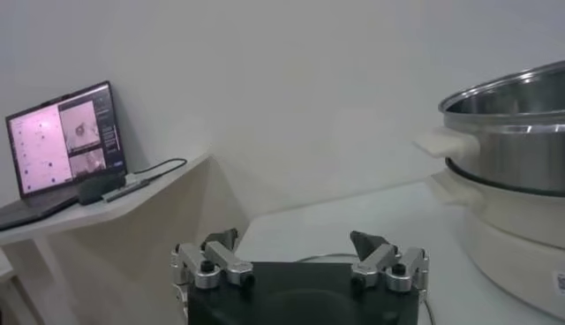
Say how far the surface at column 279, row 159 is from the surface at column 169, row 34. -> roughly 41.9 centimeters
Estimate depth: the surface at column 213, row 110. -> 75.8 centimeters, roughly.
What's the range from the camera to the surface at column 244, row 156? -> Approximately 77.0 centimeters.
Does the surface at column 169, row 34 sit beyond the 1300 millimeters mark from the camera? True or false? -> False.
